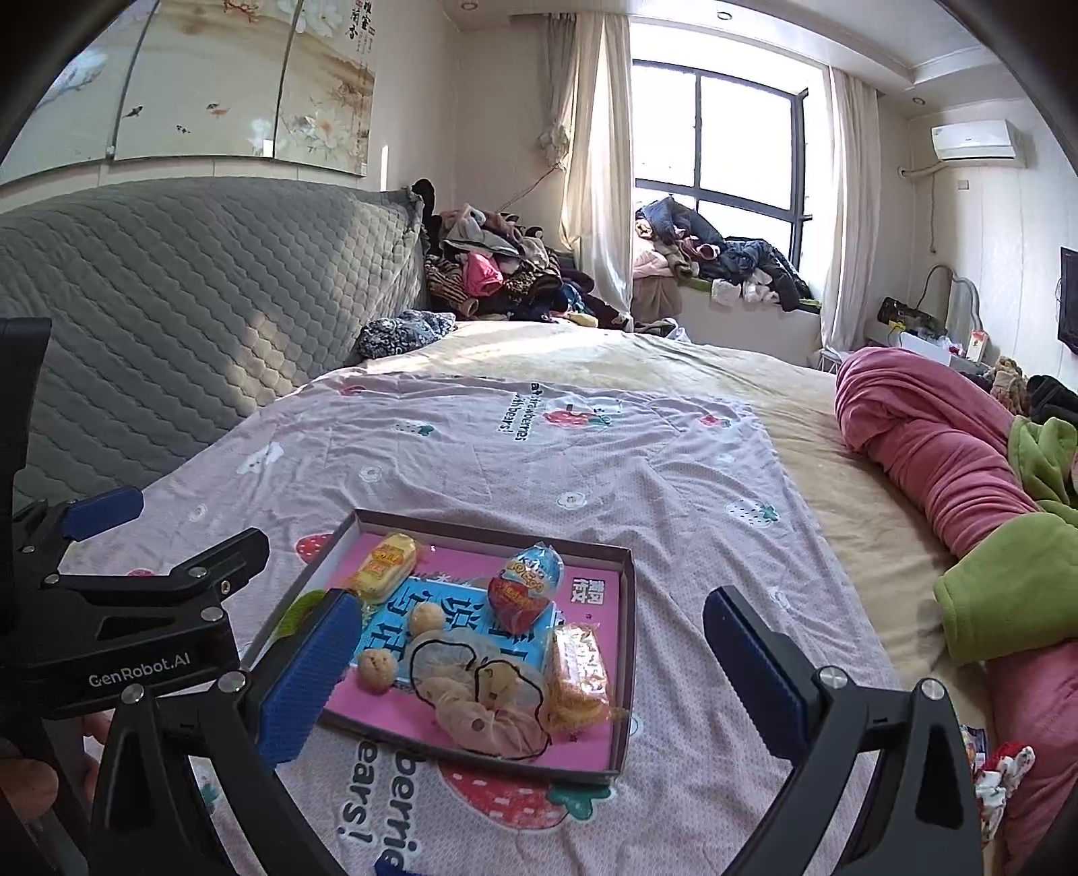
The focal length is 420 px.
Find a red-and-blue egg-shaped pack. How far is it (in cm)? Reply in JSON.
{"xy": [524, 585], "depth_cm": 33.3}
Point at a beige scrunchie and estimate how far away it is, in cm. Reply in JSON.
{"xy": [486, 701], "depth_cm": 24.9}
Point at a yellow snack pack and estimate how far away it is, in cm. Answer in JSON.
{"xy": [385, 567], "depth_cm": 36.9}
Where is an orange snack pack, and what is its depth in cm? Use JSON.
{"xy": [580, 668], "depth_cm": 27.6}
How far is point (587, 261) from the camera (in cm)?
217.5
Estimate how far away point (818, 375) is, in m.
1.257
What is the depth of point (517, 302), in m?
1.730
